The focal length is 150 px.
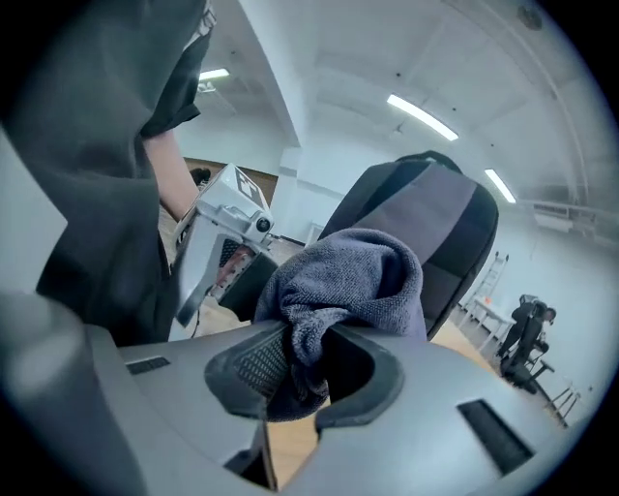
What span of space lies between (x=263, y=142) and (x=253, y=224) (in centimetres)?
378.7

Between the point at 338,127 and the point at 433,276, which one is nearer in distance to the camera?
the point at 433,276

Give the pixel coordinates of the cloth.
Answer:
(338, 271)

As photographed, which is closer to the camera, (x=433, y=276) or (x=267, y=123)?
(x=433, y=276)

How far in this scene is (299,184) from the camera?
318.2 centimetres

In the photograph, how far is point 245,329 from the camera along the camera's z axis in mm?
79

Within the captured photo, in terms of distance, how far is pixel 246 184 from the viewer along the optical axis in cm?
17.9

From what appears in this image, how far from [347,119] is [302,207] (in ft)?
7.397

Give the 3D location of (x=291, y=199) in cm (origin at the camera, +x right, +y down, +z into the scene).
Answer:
(-34.9, -108.4, 328.0)

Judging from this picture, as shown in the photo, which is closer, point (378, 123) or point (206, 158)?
point (378, 123)

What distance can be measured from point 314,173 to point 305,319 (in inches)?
133.78

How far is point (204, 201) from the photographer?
12.9cm

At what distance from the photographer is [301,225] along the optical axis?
3.468 metres

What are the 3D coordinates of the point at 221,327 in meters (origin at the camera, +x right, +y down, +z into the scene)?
(-0.628, 0.600, 0.902)

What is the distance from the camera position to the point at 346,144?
277.3 centimetres

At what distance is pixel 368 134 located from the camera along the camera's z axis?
2.628 meters

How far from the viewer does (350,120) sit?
8.336 feet

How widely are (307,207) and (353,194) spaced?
3.104 metres
